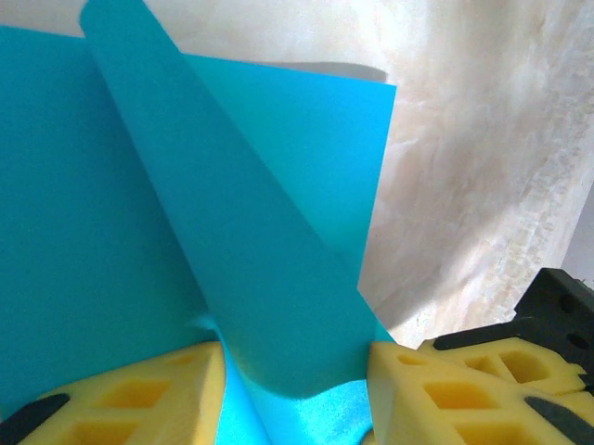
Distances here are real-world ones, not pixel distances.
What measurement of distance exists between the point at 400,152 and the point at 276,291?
0.245 ft

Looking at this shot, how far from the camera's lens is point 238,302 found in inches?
2.88

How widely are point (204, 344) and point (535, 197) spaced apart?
0.29m

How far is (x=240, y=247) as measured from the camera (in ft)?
0.22

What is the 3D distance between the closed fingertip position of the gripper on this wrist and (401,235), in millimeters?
72

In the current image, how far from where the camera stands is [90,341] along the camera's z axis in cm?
6.8

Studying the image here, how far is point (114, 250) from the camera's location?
6.6 centimetres

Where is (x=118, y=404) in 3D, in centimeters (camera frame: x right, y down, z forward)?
(-3.3, 3.4, 6.8)

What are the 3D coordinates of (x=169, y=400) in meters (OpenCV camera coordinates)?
(-0.021, 0.031, 0.064)

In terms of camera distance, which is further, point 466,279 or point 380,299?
point 466,279

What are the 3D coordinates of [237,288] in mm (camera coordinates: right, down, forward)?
(-11, 12, 71)

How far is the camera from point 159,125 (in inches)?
2.26

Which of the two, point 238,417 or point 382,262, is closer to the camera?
point 238,417

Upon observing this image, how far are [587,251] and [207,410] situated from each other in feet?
2.08

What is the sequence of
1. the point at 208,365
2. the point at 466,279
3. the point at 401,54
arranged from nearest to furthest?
the point at 208,365 → the point at 401,54 → the point at 466,279

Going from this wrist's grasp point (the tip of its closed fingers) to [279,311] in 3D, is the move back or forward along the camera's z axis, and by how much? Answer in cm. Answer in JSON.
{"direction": "back", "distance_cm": 1.9}

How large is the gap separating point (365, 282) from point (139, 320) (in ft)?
0.28

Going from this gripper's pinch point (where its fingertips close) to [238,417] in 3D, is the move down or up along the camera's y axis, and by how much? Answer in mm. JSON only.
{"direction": "down", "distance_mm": 19}

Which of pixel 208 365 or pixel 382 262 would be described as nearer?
pixel 208 365

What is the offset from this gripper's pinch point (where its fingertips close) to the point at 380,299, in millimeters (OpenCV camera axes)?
(35, -4, 54)

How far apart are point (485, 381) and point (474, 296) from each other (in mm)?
197

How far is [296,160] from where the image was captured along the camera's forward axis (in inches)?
3.51

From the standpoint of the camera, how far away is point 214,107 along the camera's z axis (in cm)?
5.9

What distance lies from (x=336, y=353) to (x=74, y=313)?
54 mm

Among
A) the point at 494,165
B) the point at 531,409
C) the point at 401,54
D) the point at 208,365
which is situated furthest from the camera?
the point at 494,165

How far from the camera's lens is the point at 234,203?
6.5 centimetres

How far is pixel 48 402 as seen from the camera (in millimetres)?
62
